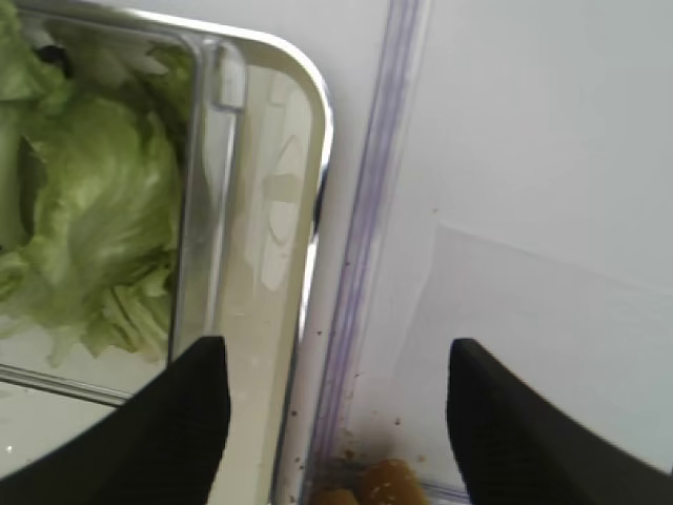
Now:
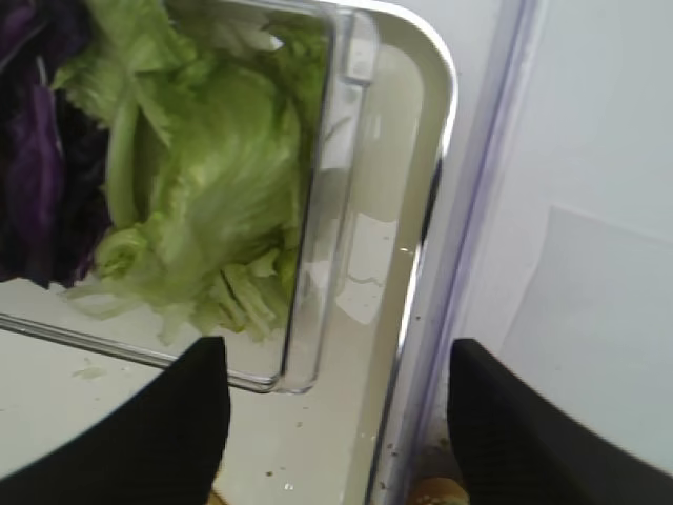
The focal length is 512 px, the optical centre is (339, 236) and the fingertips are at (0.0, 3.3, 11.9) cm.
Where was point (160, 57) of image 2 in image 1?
[27, 85]
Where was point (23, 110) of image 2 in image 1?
out of view
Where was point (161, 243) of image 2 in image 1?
[46, 265]
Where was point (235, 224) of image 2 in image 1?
[108, 247]
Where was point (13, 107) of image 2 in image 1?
out of view
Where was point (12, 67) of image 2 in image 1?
out of view
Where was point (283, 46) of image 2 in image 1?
[169, 70]
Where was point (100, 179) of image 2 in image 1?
out of view
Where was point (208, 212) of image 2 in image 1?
[82, 236]
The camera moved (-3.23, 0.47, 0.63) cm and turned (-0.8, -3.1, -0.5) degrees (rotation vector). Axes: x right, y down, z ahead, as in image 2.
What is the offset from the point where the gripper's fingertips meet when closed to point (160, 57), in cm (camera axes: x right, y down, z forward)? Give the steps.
In image 1: (27, 85)
Lens distortion: small
Without the rotation = (27, 85) rotated by (0.8, 3.1, 0.5) degrees = (64, 79)
Shift in x = 64 - 160 = -96 px
Pixels from centre = 64 - 339 = -275 px
Depth = (focal length * move right - pixels from centre * move ahead) / shift = (512 * (-3.23) - (-275) * 0.63) / (-96) = (-1653.76 - (-173.25)) / (-96) = -1480.51 / (-96) = 15.4 cm
Right of the camera = (x - centre x) * depth / focal length = (160 - 339) * 15.4 / 512 = -5.4 cm
Down from the camera = (y - centre y) * depth / focal length = (57 - 236) * 15.4 / 512 = -5.4 cm
Offset = (right, down, depth) - fingertips = (-5.4, -5.4, 15.4) - (0.0, 3.3, 11.9) = (-5.4, -8.7, 3.5) cm
Between the fingers? no
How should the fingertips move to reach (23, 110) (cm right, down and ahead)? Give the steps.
In image 1: out of view, so can't triangulate
Estimated depth: about 19.6 cm
Right of the camera = (x - centre x) * depth / focal length = (23 - 339) * 19.6 / 512 = -12.1 cm
Down from the camera = (y - centre y) * depth / focal length = (110 - 236) * 19.6 / 512 = -4.8 cm
Offset = (right, down, depth) - fingertips = (-12.1, -4.8, 19.6) - (0.0, 3.3, 11.9) = (-12.1, -8.1, 7.7) cm
Between the fingers? no
